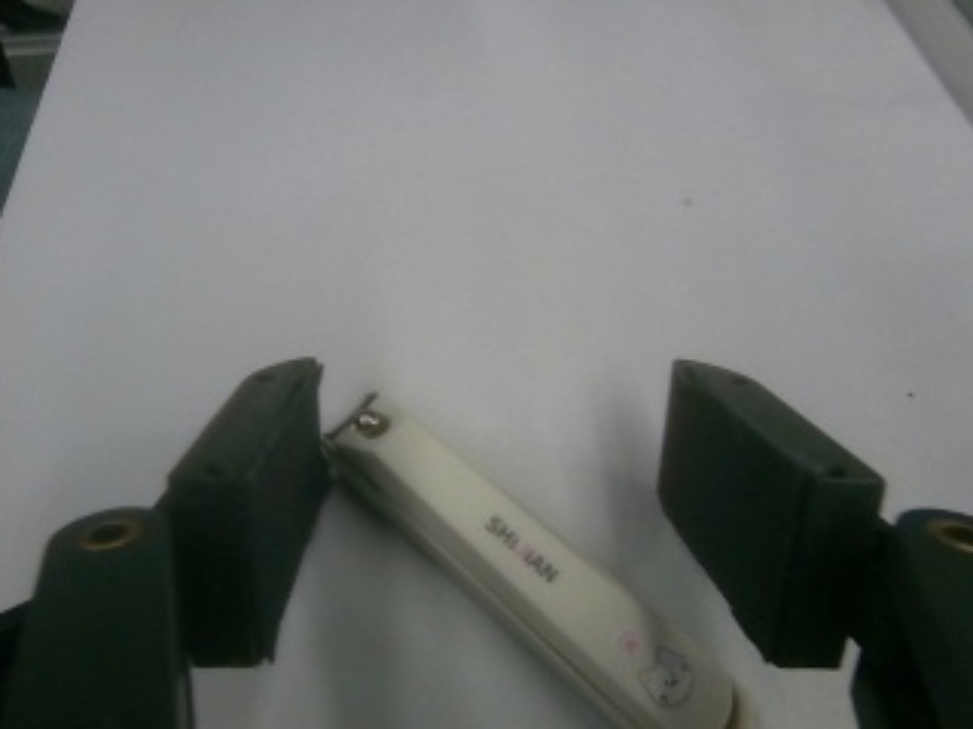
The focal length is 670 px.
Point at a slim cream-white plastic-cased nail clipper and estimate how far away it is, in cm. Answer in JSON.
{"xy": [523, 565], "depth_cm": 9.3}
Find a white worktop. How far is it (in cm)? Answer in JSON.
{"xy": [523, 181], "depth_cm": 14.4}
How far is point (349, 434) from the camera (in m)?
0.091
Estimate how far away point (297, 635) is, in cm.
10.1
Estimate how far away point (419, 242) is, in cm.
13.6
